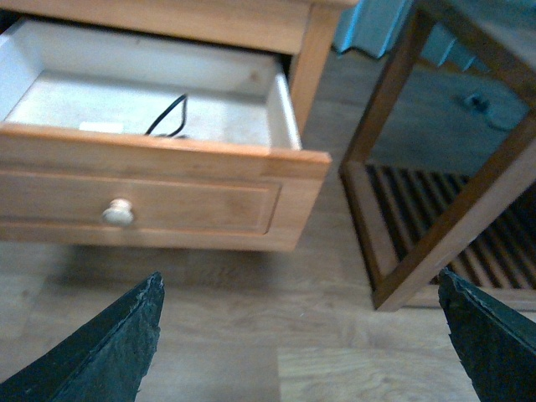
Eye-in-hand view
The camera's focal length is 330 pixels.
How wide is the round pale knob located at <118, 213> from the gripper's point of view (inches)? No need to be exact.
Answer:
Around 1 inch.
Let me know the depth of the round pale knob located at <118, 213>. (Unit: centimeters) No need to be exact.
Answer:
Around 29 centimeters.
